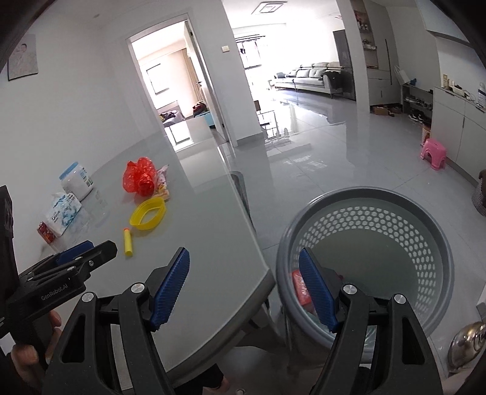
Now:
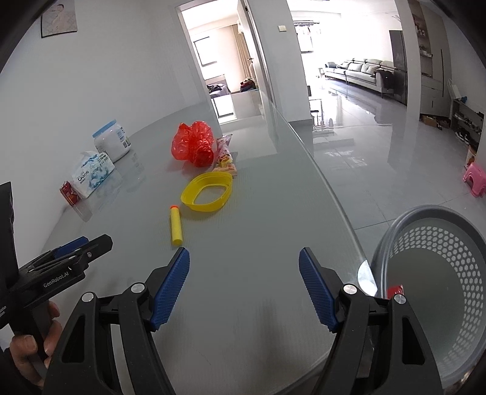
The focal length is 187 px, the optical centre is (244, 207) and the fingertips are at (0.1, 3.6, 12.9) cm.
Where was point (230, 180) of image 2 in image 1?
[163, 203]
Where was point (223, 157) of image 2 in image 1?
[159, 185]
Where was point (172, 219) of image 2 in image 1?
[125, 238]
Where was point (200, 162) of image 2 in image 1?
[144, 192]
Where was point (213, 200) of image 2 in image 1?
[150, 219]
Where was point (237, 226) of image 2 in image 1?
[167, 236]
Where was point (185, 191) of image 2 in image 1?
[133, 216]
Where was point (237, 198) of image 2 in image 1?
[171, 217]
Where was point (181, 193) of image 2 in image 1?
[130, 217]
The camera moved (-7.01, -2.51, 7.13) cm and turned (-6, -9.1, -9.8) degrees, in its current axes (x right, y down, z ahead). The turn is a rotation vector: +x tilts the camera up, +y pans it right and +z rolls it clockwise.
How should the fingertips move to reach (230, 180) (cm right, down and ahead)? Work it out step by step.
In image 1: (163, 203)
Lens distortion: too large to triangulate
Depth ≈ 26.1 cm
Right of the camera = (x − centre x) × depth ÷ focal length = (230 − 244) × 26.1 ÷ 187 = -2.0 cm
Down from the camera = (y − centre y) × depth ÷ focal length = (180 − 207) × 26.1 ÷ 187 = -3.8 cm
Offset = (right, down, depth) − fingertips = (-2.0, -3.8, 26.1) − (0.1, 3.6, 12.9) = (-2.1, -7.4, 13.2) cm
Between the fingers? no
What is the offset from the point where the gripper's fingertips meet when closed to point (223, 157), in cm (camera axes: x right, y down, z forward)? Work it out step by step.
In image 1: (159, 185)
Lens distortion: too large to triangulate
Depth ≈ 31.4 cm
Right of the camera ≈ -3.6 cm
Down from the camera ≈ -8.7 cm
Offset = (right, down, depth) − fingertips = (-3.6, -8.7, 31.4) − (0.1, 3.6, 12.9) = (-3.7, -12.3, 18.5) cm
Between the fingers? no
